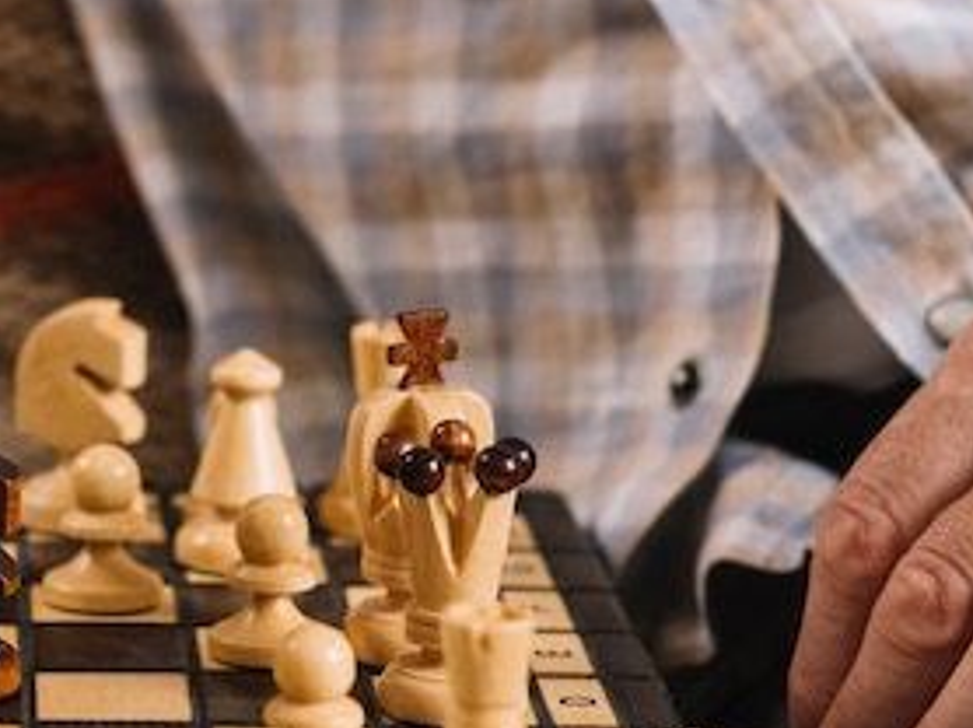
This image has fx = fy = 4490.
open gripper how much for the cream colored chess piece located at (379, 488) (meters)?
approximately 0.025 m
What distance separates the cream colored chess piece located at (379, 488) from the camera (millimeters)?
approximately 753 mm
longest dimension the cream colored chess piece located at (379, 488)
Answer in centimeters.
approximately 6.0 cm
